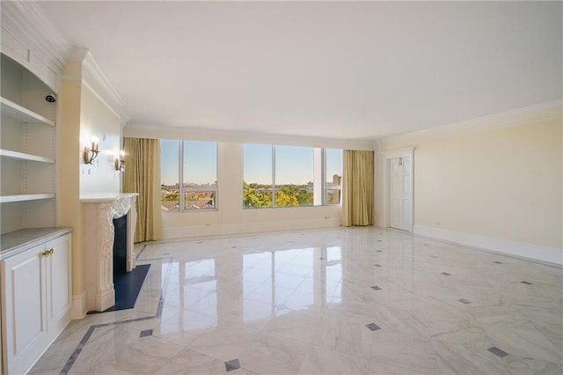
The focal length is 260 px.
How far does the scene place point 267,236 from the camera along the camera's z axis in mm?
6512

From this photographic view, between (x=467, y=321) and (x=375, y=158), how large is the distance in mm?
6221

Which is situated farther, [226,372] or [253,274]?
[253,274]

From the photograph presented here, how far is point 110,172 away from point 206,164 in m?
2.87

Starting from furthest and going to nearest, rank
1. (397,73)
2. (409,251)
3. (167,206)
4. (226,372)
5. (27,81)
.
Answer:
1. (167,206)
2. (409,251)
3. (397,73)
4. (27,81)
5. (226,372)

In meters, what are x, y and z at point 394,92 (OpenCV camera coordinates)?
(1.64, -1.37, 3.82)

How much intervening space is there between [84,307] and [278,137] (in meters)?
5.46

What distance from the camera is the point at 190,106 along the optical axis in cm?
455

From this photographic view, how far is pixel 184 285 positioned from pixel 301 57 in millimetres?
3118

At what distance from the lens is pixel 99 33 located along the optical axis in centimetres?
238

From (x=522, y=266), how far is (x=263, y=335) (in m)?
4.37

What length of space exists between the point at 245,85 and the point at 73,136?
204 cm

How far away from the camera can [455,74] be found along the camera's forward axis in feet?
10.5

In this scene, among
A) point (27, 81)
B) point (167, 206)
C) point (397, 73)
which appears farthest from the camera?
point (167, 206)

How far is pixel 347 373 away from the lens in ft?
6.13

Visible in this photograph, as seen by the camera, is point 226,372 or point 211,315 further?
point 211,315

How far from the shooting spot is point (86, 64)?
2.78 metres

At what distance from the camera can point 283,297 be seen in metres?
3.13

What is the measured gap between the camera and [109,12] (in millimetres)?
2092

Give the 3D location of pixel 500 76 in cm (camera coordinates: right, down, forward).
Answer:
(269, -137, 325)

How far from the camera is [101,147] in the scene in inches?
134

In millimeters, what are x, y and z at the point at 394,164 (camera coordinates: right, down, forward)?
(3310, -683, 7719)

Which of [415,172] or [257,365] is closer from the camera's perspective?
[257,365]
